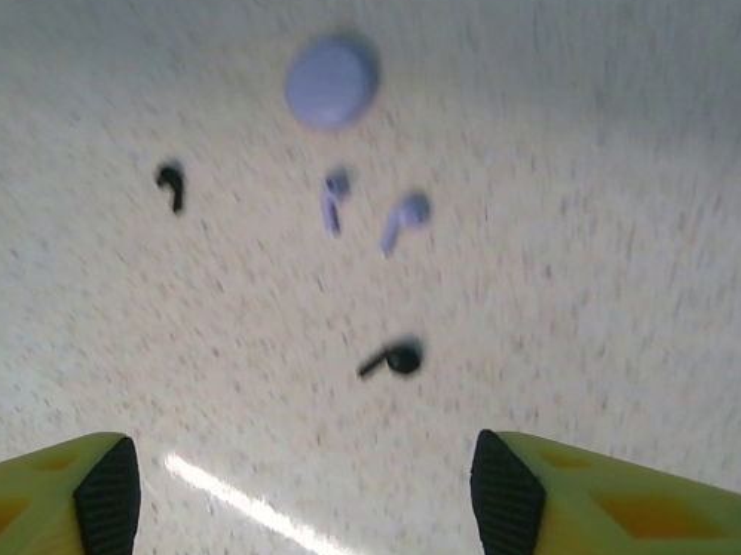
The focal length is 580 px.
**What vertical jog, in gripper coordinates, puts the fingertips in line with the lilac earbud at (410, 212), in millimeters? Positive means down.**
+42

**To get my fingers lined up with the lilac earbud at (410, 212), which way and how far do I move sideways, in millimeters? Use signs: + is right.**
+54

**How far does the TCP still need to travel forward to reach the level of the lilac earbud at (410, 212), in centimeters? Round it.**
20

